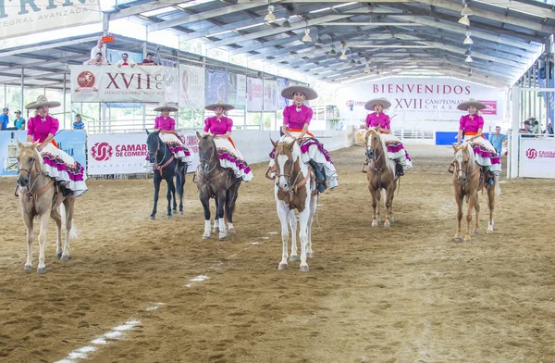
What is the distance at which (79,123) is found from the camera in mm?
22438

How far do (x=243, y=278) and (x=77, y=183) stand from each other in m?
2.65

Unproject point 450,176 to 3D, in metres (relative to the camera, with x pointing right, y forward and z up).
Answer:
(5.54, 21.88, 0.16)

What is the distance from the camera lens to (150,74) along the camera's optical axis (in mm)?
20875

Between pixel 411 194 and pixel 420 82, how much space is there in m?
39.0

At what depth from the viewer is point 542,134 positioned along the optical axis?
20.6 m

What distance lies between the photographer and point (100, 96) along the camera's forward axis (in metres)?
20.4

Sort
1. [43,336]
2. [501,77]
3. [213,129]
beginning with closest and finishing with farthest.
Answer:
[43,336], [213,129], [501,77]

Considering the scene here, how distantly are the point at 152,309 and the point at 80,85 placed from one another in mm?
15101

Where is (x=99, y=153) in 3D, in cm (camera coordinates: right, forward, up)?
(-527, 2027, 84)

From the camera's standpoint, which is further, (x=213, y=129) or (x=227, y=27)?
(x=227, y=27)

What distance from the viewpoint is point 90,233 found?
36.8 feet

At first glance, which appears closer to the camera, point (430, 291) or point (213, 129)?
point (430, 291)

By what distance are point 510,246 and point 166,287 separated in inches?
195

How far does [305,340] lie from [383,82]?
5082 cm

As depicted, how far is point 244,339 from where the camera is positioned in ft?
18.0

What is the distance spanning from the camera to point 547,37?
84.0ft

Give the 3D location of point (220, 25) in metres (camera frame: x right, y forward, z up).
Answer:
(-2.27, 27.34, 6.23)

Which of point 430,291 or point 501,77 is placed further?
point 501,77

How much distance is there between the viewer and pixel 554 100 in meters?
23.3

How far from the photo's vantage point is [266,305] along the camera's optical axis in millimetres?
6535

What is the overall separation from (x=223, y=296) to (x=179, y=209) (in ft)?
22.4

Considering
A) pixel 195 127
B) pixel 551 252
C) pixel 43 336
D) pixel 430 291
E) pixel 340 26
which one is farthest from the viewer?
pixel 340 26
